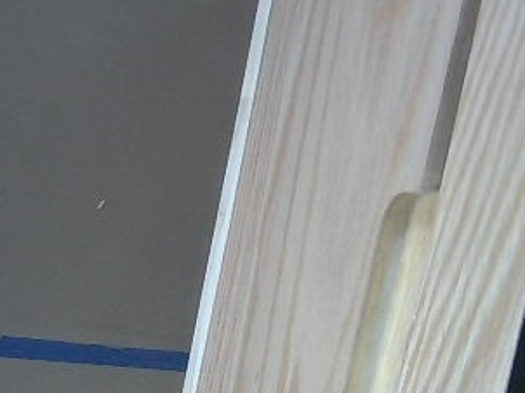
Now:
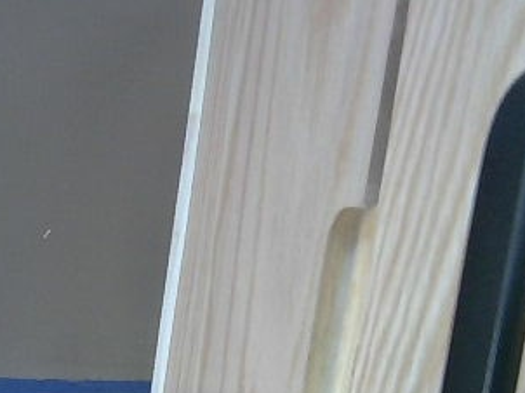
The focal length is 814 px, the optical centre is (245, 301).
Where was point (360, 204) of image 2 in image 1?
[417, 190]
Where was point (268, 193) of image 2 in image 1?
[323, 177]
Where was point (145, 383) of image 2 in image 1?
[183, 354]
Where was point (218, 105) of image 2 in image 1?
[273, 91]
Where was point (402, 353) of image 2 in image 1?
[456, 330]
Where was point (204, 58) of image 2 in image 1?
[260, 45]
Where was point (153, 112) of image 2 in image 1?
[209, 94]
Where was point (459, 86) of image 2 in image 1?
out of view
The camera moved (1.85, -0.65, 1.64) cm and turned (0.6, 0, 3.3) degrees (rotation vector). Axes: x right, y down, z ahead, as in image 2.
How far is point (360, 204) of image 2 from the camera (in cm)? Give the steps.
Match in image 1: (417, 190)
Lens distortion: small
With the camera's turn undone = (417, 190) rotated by (-0.6, 0, -3.3) degrees = (410, 189)
Disparity in x = 410 - 360 = 50 px
Pixels from centre = 410 - 245 = 165 px
Depth = (focal length × move right - pixels from centre × move ahead) / disparity = (814 × 1.85 - 165 × 1.64) / 50 = (1505.9 - 270.6) / 50 = 1235.3 / 50 = 24.7 cm
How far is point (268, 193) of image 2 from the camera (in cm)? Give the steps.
Match in image 1: (323, 177)
Lens distortion: small
With the camera's turn undone = (323, 177) rotated by (-0.6, 0, -3.3) degrees = (316, 181)
Disparity in x = 316 - 268 = 48 px
Pixels from centre = 316 - 245 = 71 px
Depth = (focal length × move right - pixels from centre × move ahead) / disparity = (814 × 1.85 - 71 × 1.64) / 48 = (1505.9 - 116.44) / 48 = 1389.46 / 48 = 28.9 cm
